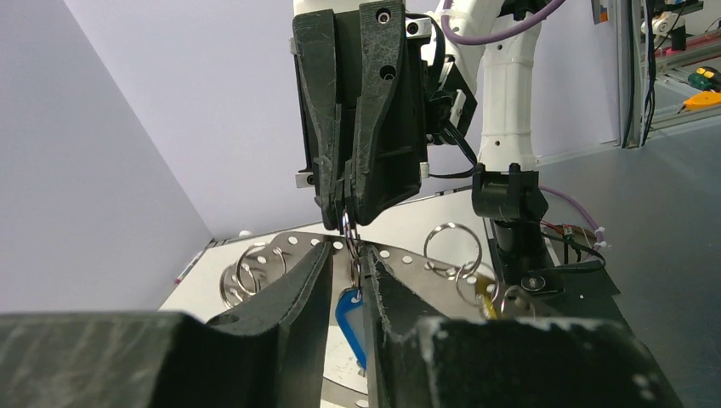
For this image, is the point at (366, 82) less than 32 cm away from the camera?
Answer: Yes
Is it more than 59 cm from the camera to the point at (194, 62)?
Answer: Yes
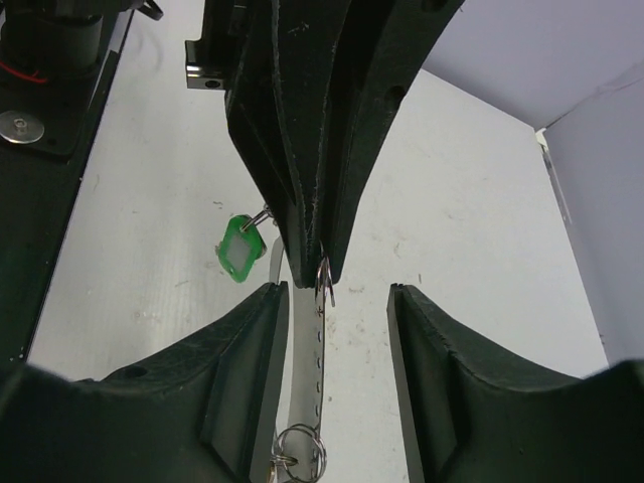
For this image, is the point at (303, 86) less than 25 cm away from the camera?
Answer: Yes
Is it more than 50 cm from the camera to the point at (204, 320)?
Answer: No
